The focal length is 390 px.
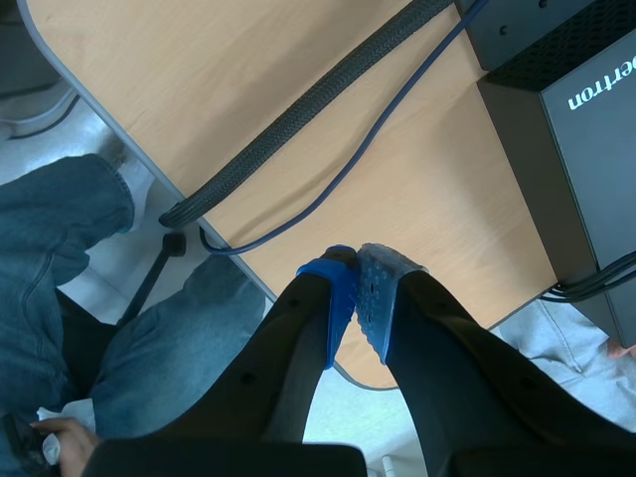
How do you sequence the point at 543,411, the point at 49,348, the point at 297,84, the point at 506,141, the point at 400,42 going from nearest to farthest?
1. the point at 543,411
2. the point at 400,42
3. the point at 297,84
4. the point at 506,141
5. the point at 49,348

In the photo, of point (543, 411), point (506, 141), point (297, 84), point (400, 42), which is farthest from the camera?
point (506, 141)

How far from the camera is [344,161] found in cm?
30.5

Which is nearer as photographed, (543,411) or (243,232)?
(543,411)

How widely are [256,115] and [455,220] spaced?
18.8 cm

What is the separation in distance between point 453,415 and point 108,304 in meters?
1.29

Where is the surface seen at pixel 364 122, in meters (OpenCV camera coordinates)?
(0.032, -0.093, 0.294)

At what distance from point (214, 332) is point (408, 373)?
0.58 metres

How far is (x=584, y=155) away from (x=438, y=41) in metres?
0.12

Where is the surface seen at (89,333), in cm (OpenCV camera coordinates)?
(-45.1, 16.9, 75.4)

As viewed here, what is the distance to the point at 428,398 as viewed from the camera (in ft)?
0.29

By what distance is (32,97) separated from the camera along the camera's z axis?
908 mm

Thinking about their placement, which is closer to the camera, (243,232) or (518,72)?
(518,72)

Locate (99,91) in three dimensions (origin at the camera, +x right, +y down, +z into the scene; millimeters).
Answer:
(-152, -106, 265)

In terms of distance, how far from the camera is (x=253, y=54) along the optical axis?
26.5cm

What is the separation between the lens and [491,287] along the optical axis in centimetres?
37.9

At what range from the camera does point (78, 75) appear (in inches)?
10.19

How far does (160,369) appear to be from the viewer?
62.7 cm

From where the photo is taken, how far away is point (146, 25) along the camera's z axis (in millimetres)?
250

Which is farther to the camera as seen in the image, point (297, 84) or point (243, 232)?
point (243, 232)

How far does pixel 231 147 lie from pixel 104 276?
1025 mm

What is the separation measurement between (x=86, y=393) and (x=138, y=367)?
0.15 metres

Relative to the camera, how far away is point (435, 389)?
0.283 feet
